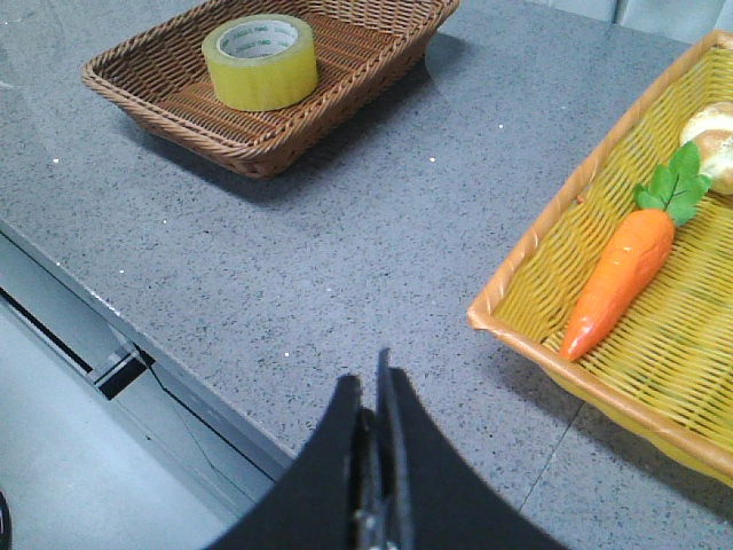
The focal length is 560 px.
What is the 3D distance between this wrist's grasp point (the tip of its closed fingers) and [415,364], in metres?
0.271

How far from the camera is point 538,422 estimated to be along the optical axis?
1.152ft

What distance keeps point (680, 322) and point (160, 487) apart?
3.530 ft

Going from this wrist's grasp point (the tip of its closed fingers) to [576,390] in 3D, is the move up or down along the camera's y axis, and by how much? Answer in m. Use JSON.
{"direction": "down", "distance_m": 0.037}

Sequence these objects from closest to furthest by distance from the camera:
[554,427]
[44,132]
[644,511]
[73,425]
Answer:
[644,511], [554,427], [44,132], [73,425]

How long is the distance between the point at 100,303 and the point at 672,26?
2.205 feet

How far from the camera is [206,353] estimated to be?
39.8cm

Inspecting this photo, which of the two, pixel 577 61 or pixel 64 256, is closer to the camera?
pixel 64 256

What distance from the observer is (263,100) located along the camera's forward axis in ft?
1.832

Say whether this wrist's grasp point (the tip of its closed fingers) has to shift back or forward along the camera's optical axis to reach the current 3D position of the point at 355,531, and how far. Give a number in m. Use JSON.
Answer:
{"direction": "back", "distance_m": 0.048}

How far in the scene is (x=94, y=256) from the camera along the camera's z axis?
46.7cm

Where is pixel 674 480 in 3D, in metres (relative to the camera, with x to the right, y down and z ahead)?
(0.177, 0.125, 0.324)

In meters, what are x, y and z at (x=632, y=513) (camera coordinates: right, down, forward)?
(0.149, 0.139, 0.314)

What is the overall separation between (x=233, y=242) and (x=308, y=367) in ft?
0.461

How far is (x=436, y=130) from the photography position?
558 mm

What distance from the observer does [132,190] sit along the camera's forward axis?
0.520 metres

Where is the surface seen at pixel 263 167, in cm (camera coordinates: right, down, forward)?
(-8.5, -8.1, 48.7)

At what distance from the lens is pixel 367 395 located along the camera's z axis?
10.0 centimetres

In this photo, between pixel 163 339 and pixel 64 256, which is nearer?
pixel 163 339

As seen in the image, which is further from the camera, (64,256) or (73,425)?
(73,425)

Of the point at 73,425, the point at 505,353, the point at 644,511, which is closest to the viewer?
the point at 644,511

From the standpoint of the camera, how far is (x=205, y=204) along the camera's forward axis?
1.648ft

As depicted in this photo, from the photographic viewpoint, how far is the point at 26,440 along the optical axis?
4.072 feet

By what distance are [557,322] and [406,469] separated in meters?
0.324

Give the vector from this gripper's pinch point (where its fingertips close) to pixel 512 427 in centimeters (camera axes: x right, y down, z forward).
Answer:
(8.9, 7.0, 23.3)

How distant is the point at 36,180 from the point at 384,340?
1.235ft

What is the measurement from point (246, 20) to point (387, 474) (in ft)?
1.942
